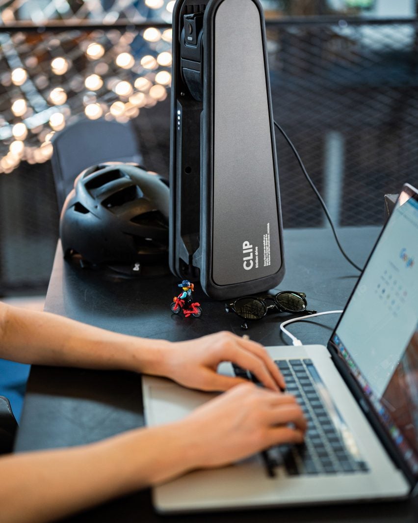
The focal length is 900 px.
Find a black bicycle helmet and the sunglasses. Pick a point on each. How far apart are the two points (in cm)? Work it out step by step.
Black bicycle helmet: at (117, 217), depth ≈ 156.9 cm
Sunglasses: at (268, 305), depth ≈ 144.1 cm
Gap across the image ≈ 29.3 cm
Depth gap = 156.9 − 144.1 = 12.8 cm
Total distance = √(gap across the image² + depth gap²) = √(29.3² + 12.8²) = 32.0 cm
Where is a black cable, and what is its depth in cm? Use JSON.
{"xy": [317, 195], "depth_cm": 158.1}
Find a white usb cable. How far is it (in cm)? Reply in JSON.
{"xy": [298, 319], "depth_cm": 140.5}
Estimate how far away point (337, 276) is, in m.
1.58
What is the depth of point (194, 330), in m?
1.38
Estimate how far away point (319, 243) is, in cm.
174.6
